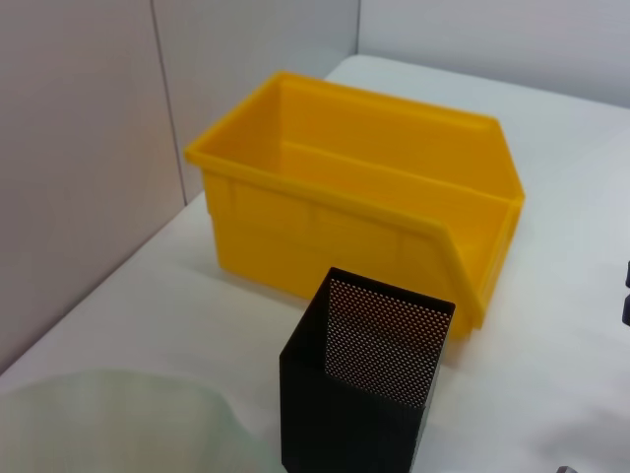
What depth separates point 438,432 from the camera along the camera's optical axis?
38.2 cm

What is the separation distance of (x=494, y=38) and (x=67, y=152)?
55.8cm

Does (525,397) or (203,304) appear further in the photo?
(203,304)

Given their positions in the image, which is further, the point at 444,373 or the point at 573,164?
the point at 573,164

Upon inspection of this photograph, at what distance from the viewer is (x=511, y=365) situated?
1.383ft

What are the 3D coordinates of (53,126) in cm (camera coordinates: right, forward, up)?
(-16.4, 39.1, 7.3)

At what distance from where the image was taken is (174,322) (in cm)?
44.9

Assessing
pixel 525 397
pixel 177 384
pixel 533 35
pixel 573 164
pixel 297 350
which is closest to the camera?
pixel 297 350

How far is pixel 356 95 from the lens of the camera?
1.557ft

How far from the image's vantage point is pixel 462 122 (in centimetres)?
44.7

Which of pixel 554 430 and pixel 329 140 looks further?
pixel 329 140

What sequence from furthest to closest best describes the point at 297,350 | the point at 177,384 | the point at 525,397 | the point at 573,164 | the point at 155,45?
the point at 573,164 > the point at 155,45 > the point at 525,397 > the point at 177,384 > the point at 297,350

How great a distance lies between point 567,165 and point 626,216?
0.086 metres

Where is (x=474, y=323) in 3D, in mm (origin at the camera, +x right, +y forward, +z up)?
(109, 393, -55)

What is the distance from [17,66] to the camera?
35.4cm

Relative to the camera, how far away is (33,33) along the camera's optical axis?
0.357m

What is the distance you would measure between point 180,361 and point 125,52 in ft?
0.729

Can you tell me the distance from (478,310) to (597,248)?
0.647ft

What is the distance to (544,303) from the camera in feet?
1.534

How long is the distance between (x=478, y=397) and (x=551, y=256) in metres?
0.167

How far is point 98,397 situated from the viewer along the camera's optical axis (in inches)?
13.53

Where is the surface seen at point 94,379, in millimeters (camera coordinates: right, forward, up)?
(-122, 346, -80)

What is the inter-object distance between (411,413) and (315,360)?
0.093m
